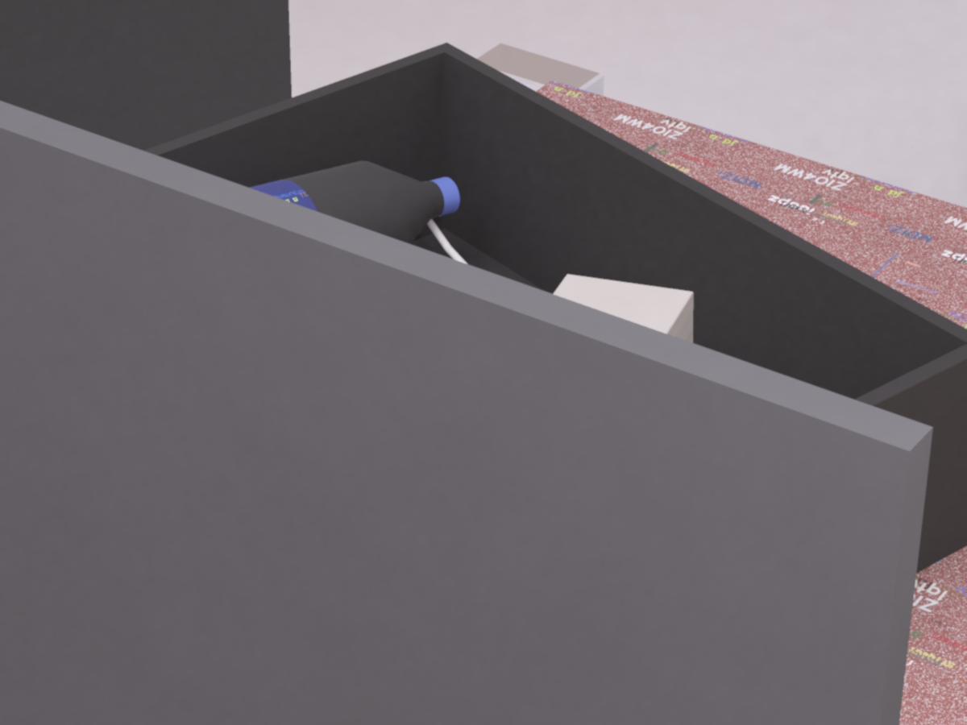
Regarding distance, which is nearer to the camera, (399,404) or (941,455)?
(399,404)

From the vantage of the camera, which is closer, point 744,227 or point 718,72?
point 744,227

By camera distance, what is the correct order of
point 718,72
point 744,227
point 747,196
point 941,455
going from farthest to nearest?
point 718,72 → point 747,196 → point 744,227 → point 941,455

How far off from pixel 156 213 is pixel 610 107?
4.516 ft

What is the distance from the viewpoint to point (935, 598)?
6.448ft

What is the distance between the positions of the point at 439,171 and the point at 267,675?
1.053 m

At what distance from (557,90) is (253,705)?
132.8cm

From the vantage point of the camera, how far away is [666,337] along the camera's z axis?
113.3 cm

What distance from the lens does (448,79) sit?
90.86 inches

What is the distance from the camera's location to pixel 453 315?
3.841 feet

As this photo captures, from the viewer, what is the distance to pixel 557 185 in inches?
88.19

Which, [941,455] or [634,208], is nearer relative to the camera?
[941,455]

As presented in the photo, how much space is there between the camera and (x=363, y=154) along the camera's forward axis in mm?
2288

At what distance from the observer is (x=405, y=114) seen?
2301 millimetres

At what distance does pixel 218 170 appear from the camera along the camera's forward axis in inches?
86.37

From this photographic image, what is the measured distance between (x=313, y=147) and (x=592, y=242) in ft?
0.779

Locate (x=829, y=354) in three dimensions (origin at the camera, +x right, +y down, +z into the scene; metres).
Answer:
(0.253, -0.006, 2.048)

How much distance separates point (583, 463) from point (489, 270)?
1.171 meters

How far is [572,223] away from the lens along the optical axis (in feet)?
7.354

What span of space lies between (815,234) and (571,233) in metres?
0.258

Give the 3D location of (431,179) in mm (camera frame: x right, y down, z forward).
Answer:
(-44, -154, 2353)

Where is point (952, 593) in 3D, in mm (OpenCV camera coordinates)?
(330, 162, 1970)

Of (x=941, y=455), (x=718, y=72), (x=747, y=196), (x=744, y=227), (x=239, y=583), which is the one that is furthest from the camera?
(x=718, y=72)
